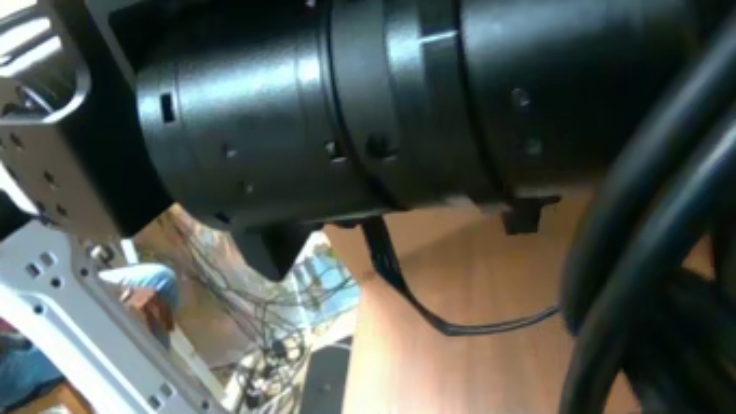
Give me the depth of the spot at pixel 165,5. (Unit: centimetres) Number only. 14.3
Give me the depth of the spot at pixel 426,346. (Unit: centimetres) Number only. 75.9
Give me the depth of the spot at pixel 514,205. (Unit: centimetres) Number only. 13.2
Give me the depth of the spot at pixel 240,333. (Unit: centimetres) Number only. 247.5
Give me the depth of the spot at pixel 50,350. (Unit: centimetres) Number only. 38.6
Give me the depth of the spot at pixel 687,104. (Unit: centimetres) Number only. 8.5
